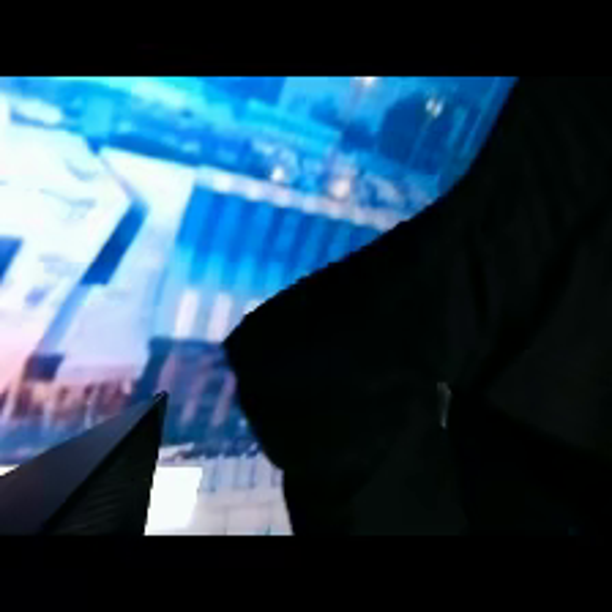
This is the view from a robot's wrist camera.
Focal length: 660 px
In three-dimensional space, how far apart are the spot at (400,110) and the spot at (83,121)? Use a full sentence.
Taking depth into account, the spot at (400,110) and the spot at (83,121) are 9.5 cm apart.
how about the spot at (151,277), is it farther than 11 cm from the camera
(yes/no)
yes
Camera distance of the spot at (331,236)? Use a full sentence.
In this image, the depth of the spot at (331,236) is roughly 21.2 cm.
